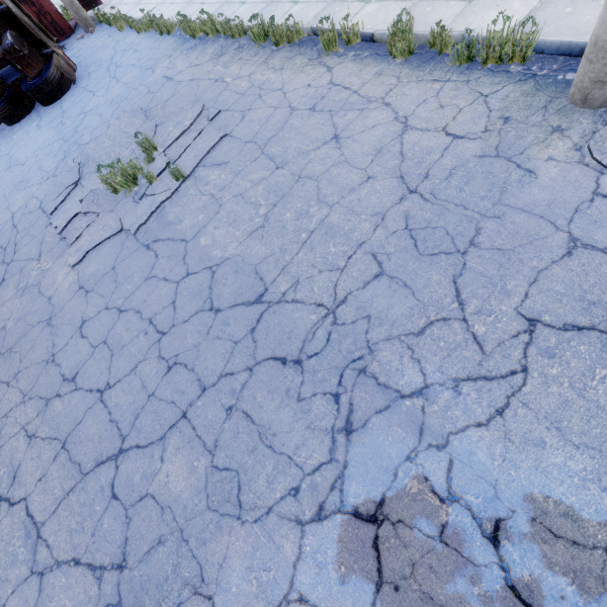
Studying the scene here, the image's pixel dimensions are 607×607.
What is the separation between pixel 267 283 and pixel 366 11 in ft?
18.6

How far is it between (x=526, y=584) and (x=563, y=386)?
130 centimetres

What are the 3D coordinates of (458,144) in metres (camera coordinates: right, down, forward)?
(1.79, -1.83, 3.64)

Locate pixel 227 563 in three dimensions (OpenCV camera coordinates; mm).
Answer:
(-608, 2094, 2543)

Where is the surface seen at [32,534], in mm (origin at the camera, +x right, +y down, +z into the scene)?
(-2811, 2395, 3291)

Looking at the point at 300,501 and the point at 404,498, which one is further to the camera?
the point at 300,501

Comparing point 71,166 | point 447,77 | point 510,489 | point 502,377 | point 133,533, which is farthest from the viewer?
point 71,166

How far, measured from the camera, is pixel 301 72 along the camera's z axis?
558cm

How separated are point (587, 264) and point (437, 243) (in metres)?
1.19

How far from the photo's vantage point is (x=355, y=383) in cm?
283

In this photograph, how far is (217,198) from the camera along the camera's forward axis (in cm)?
477

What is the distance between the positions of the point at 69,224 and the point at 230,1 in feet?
24.3

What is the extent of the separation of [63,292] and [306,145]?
4427mm

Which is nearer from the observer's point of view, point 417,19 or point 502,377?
point 502,377

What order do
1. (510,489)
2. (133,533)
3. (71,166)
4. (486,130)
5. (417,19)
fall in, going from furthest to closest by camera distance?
(71,166), (417,19), (486,130), (133,533), (510,489)

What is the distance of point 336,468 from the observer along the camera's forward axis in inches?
101

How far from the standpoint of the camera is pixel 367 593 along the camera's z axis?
85.0 inches

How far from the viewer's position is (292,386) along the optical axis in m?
3.03

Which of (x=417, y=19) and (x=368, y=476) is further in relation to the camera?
(x=417, y=19)

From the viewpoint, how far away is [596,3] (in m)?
3.88

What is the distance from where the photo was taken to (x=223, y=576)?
2.51m

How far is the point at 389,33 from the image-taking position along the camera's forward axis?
4624 millimetres

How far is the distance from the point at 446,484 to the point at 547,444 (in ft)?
2.45
